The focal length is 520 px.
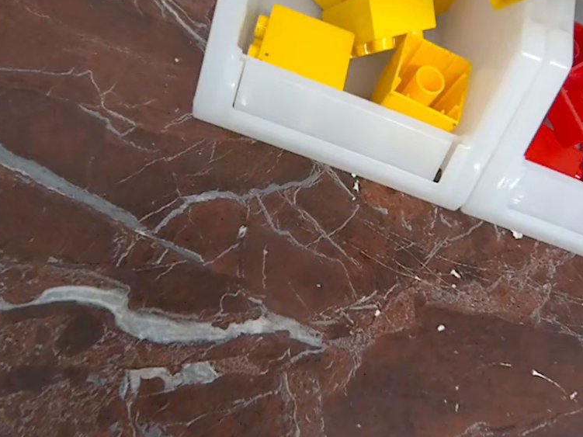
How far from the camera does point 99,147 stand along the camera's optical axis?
0.22 metres

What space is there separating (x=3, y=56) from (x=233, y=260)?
13.0 centimetres

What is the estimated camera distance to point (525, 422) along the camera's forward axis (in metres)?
0.23

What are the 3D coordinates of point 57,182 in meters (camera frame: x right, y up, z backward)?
(-0.097, 0.014, -0.216)

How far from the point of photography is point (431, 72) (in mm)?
225

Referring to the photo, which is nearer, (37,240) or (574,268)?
(37,240)

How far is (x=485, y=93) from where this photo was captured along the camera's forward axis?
0.687 feet

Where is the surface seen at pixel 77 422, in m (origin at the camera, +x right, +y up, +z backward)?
(-0.078, -0.069, -0.192)

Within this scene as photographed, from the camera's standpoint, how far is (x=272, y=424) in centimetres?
20.7

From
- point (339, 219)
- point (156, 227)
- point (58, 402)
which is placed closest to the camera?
point (58, 402)

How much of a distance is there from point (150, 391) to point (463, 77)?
0.584 feet

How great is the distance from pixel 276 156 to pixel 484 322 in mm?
120

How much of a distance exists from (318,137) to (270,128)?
0.065 feet

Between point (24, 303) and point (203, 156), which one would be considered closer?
point (24, 303)

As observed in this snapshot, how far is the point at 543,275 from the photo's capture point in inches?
10.11

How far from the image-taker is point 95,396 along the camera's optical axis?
0.20 metres

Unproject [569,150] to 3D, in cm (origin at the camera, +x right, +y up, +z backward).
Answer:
(13.8, 3.2, -25.9)

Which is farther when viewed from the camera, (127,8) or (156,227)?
(127,8)

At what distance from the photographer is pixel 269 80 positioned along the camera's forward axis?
204mm

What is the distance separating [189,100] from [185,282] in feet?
0.26

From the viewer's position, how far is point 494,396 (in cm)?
23.2

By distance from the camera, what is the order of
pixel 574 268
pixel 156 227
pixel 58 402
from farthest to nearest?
pixel 574 268, pixel 156 227, pixel 58 402

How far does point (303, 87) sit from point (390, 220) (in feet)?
0.25
